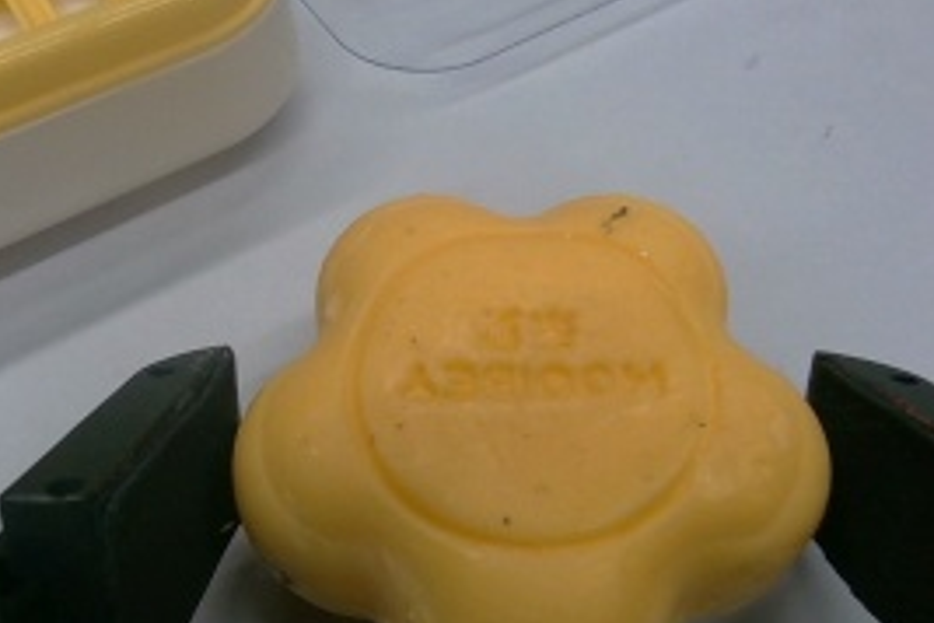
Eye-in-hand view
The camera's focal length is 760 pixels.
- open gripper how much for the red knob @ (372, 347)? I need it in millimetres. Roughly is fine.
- not in frame
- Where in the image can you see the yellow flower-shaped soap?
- (533, 463)
